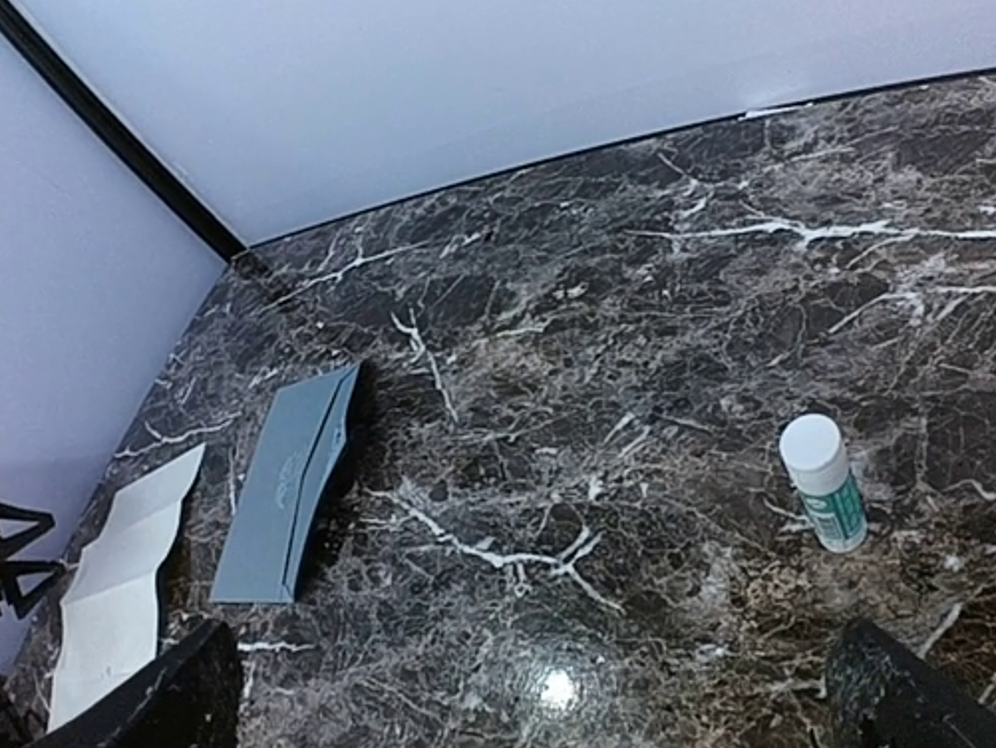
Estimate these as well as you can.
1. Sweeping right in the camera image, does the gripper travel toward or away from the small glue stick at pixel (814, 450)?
Toward.
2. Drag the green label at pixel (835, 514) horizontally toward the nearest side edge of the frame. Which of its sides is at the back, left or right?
Left.
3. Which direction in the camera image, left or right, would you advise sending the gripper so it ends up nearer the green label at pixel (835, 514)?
Right.
